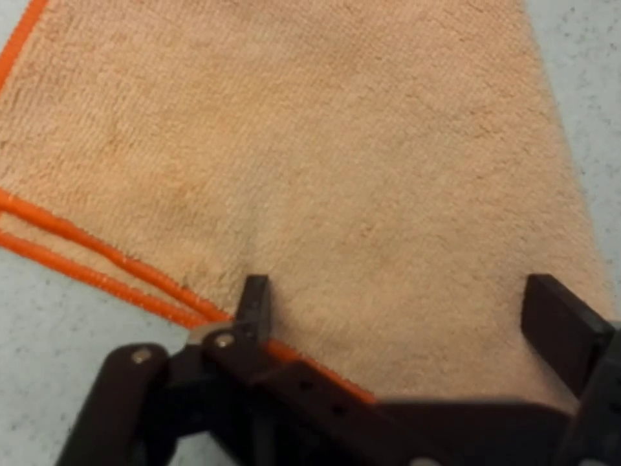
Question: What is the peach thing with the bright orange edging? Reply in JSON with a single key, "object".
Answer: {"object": "towel"}

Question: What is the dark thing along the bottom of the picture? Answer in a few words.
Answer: a black gripper

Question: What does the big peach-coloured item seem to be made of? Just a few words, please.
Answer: soft, fuzzy fabric

Question: what depth is the towel seen at column 299, row 142 at
In centimetres, please. Digits only.
Answer: 15.7

Question: How far is the surface at column 259, row 50 from me, looking through this camera (centimetres)? Digits only.
Answer: 15.7

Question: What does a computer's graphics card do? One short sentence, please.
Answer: It processes and produces the images shown on the screen.

Question: Estimate depth: the surface at column 482, row 204. In centimetres, please. Digits only.
Answer: 16.1

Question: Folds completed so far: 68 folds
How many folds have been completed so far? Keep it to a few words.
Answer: 68 folds

